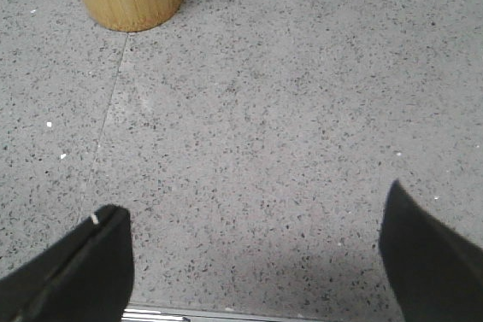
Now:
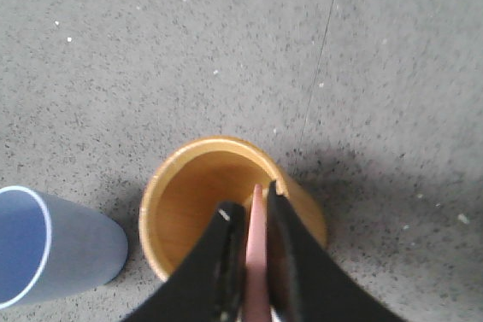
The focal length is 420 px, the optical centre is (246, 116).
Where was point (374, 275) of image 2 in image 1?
[225, 8]
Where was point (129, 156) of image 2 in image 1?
out of view
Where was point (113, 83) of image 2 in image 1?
out of view
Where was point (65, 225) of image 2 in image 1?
out of view
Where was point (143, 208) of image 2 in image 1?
out of view
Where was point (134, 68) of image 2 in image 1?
out of view
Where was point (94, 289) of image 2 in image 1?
out of view
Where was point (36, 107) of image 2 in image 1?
out of view
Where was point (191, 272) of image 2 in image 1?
on the gripper
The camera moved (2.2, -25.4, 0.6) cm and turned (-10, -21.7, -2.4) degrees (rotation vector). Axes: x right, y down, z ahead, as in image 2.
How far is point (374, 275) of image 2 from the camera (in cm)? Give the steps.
In image 1: (225, 8)
Lens distortion: small
Without the rotation = (225, 8) rotated by (10, 21.7, 2.4) degrees = (401, -82)
Parallax in y = -82 - 275 = -357 px
Pixels from centre = -82 - 116 = -198 px
Depth = (focal length · move down - pixels from centre · move ahead) / parallax = (420 · (-25.4) - (-198) · 0.6) / (-357) = (-10668 - (-118.8)) / (-357) = -10549.2 / (-357) = 29.5 cm
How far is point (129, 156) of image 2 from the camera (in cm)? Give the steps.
In image 1: out of view, so can't triangulate
Depth ≈ 39.7 cm
